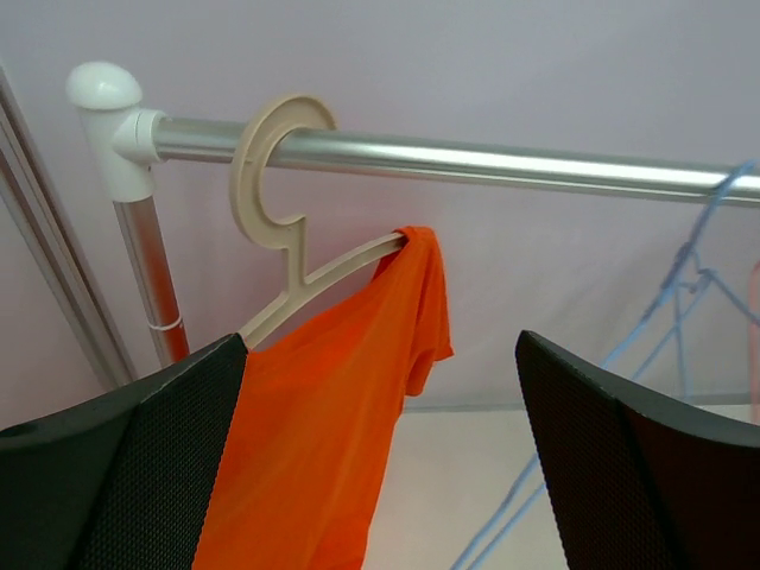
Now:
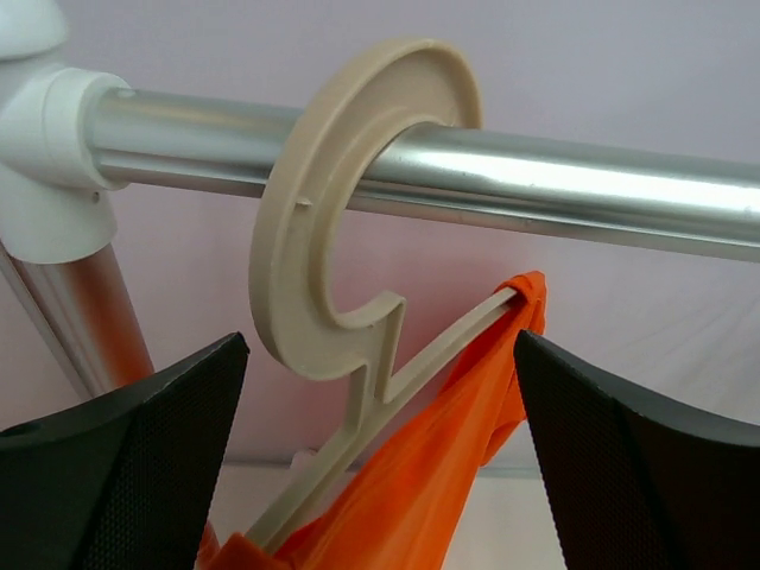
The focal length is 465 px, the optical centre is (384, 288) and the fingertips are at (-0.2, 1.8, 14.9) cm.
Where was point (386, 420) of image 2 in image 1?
[309, 298]
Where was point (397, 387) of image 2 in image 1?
[314, 279]
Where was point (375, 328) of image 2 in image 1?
[292, 231]
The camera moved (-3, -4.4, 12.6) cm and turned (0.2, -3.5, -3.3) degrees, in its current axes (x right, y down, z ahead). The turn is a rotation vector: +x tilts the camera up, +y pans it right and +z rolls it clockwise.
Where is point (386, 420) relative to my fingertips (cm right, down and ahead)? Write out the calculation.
Match in image 1: (309, 298)
Lens distortion: small
Without the rotation = (309, 298) rotated by (-0.2, 3.5, 3.3) degrees = (337, 296)
Parallax in y = 296 - 420 = -124 px
Pixels from centre = 296 - 288 = 8 px
Depth = (focal length * move down - pixels from centre * move ahead) / parallax = (465 * (-4.4) - 8 * 12.6) / (-124) = (-2046 - 100.8) / (-124) = -2146.8 / (-124) = 17.3 cm
Right of the camera = (x - centre x) * depth / focal length = (386 - 384) * 17.3 / 465 = 0.1 cm
Down from the camera = (y - centre y) * depth / focal length = (420 - 288) * 17.3 / 465 = 4.9 cm
From the fingertips = (right, down, depth) - fingertips = (0.1, 4.9, 17.3) - (-0.2, 1.8, 14.9) = (0.3, 3.1, 2.4) cm
Between the fingers? no
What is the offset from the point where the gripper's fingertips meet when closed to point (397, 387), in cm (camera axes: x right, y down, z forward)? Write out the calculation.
Match in image 1: (314, 279)
Lens distortion: small
Without the rotation = (314, 279) rotated by (-0.2, 3.5, 3.3) degrees = (343, 278)
Parallax in y = 278 - 387 = -109 px
Pixels from centre = 278 - 288 = -10 px
Depth = (focal length * move down - pixels from centre * move ahead) / parallax = (465 * (-4.4) - (-10) * 12.6) / (-109) = (-2046 - (-126)) / (-109) = -1920 / (-109) = 17.6 cm
Right of the camera = (x - centre x) * depth / focal length = (397 - 384) * 17.6 / 465 = 0.5 cm
Down from the camera = (y - centre y) * depth / focal length = (387 - 288) * 17.6 / 465 = 3.7 cm
From the fingertips = (right, down, depth) - fingertips = (0.5, 3.7, 17.6) - (-0.2, 1.8, 14.9) = (0.7, 1.9, 2.7) cm
Between the fingers? no
